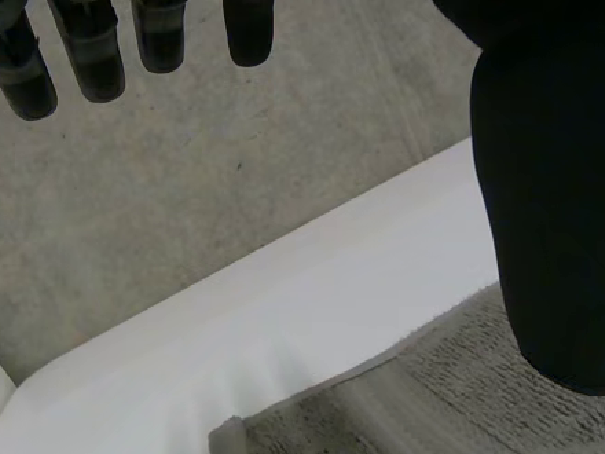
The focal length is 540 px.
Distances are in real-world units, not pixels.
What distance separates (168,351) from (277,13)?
1.293ft

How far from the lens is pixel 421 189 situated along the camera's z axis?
2.026 ft

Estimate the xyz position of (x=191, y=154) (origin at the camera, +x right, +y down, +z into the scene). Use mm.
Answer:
(-128, -83, 625)

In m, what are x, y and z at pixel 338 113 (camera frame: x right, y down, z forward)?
(0.043, -0.135, 0.661)

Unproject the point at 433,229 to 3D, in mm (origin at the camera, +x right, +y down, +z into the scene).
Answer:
(122, 3, 513)

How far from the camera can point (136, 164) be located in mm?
611

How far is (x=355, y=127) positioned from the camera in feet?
2.195

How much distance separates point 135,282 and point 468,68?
48.4 cm

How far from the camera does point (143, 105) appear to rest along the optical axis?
60.4 centimetres

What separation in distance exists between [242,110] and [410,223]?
23.6cm

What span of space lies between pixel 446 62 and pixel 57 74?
0.453 meters

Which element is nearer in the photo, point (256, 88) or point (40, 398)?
point (40, 398)

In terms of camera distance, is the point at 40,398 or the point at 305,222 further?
the point at 305,222

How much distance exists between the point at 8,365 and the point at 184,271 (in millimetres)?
235

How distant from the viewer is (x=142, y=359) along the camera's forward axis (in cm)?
50.3

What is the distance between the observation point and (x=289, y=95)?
0.643 meters

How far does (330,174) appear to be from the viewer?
2.197ft

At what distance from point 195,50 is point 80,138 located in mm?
161

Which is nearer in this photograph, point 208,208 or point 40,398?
point 40,398

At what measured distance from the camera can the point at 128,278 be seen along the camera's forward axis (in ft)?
2.057

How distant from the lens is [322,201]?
67.1 cm
